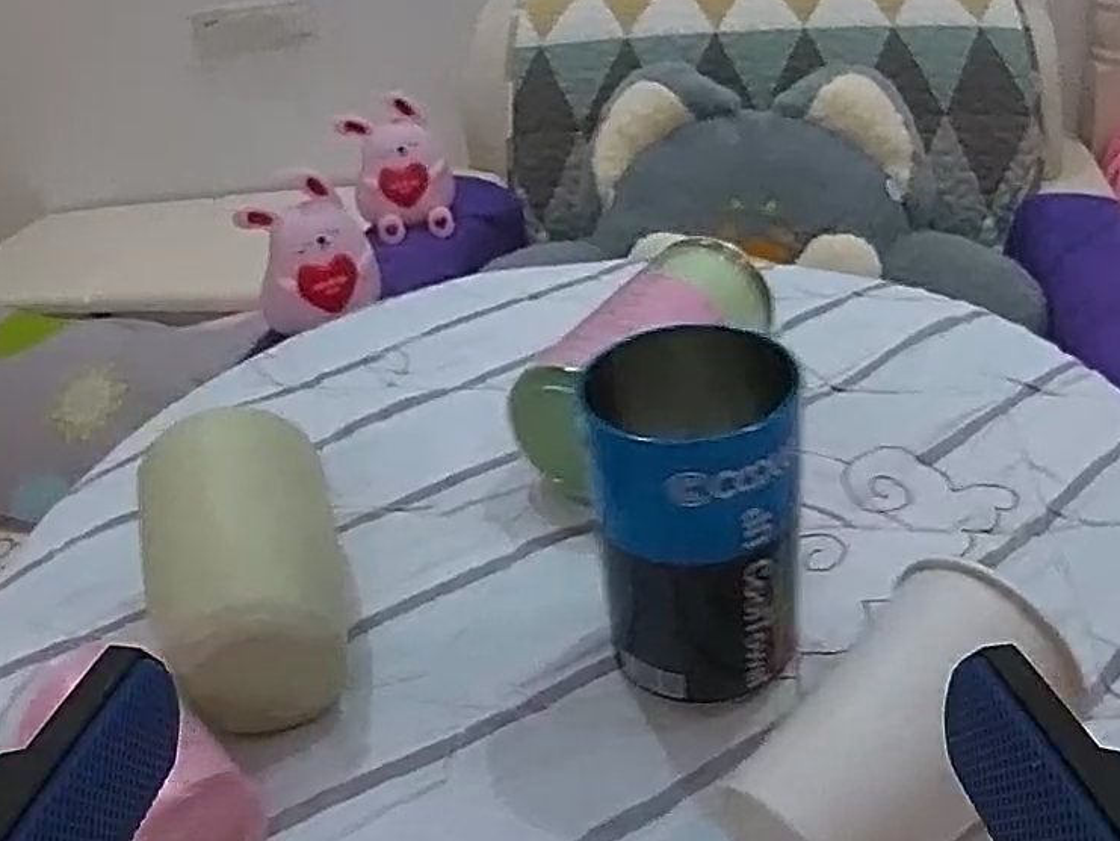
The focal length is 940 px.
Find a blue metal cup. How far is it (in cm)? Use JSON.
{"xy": [697, 516], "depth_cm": 24.6}
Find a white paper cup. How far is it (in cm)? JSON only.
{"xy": [892, 746], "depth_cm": 20.1}
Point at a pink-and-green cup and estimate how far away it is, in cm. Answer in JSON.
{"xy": [720, 282], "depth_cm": 41.3}
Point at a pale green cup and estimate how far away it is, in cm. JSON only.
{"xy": [245, 569], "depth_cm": 28.3}
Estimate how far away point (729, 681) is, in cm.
28.0
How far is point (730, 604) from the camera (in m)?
0.263
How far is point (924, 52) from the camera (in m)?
0.984
